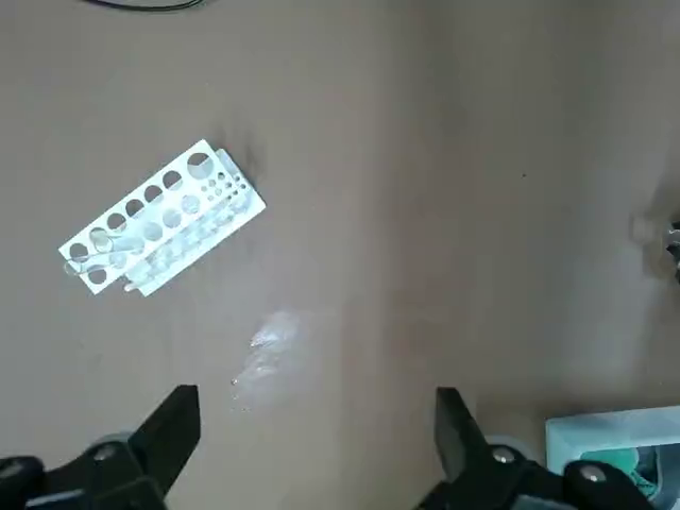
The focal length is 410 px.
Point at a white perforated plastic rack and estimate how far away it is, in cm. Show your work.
Pixel: (199, 199)
Edges: (86, 284), (238, 170)
Size in the image = sqrt((238 - 86)^2 + (284 - 170)^2) = 190 px
Physical size: about 23.6 cm
Depth = focal length * physical size / size in the image = 410 * 23.6 / 190 = 50.9 cm
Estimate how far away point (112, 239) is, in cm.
48.7
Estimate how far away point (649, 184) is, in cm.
58.1
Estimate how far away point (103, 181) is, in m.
0.57
